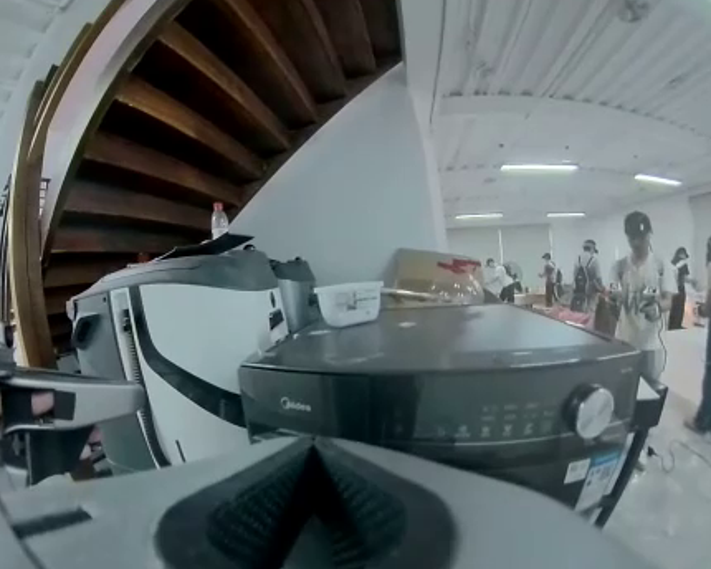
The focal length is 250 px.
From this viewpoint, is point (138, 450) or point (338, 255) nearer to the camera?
point (138, 450)

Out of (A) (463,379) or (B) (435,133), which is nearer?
(A) (463,379)

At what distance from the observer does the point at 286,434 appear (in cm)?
30.2

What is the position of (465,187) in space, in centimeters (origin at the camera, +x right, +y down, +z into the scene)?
(187.0, -165.1, 410.9)

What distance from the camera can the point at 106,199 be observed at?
2.828ft

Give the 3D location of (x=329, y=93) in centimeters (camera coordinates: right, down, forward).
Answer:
(-13.1, -127.4, 148.7)

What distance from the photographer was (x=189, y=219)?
55.50 inches

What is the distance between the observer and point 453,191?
13.873ft

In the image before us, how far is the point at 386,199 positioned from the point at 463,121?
1683 mm

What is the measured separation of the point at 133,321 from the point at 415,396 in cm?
64.8

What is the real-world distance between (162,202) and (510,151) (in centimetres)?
392.9

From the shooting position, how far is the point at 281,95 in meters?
1.245

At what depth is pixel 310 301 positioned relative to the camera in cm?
136.5

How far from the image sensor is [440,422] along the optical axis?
0.263 metres

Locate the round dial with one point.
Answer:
[592, 412]

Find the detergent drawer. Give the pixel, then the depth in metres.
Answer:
[290, 409], 0.304 metres

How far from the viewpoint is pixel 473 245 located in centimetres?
534.2

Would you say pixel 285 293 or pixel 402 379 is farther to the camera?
pixel 285 293

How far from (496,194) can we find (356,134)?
3661 mm
